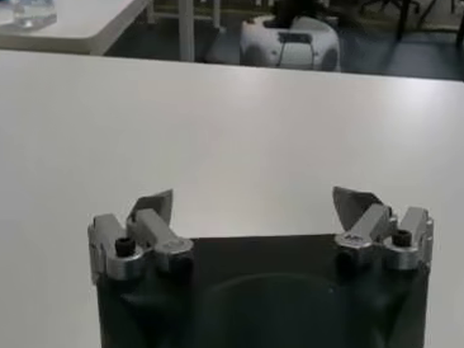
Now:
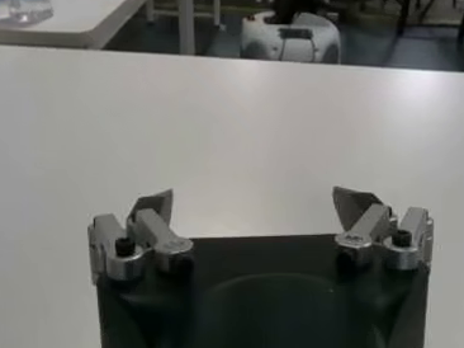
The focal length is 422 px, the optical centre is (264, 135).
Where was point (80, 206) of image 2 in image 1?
[85, 209]
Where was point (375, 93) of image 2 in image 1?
[370, 101]
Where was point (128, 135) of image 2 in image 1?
[131, 140]
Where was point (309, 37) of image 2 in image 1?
[309, 41]
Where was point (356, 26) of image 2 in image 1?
[355, 30]
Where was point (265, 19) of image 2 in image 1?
[264, 23]
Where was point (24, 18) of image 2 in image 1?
[28, 23]
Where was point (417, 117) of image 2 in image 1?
[410, 125]
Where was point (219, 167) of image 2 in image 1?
[218, 172]
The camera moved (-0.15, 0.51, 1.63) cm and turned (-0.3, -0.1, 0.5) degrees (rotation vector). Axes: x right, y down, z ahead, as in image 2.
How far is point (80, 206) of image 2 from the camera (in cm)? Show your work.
In image 1: (85, 209)
Lens distortion: small
Corrected for the turn = (85, 209) rotated by (0.3, 0.1, -0.5) degrees = (87, 208)
Disparity in x = 87 - 80 = 7 px, too small to triangulate
Estimated depth ≈ 33.9 cm
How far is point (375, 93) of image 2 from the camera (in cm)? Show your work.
In image 1: (370, 101)
Lens distortion: small
Corrected for the turn = (370, 101) rotated by (0.3, 0.1, -0.5) degrees = (371, 98)
Disparity in y = 98 - 93 = 5 px, too small to triangulate
Estimated depth ≈ 53.5 cm
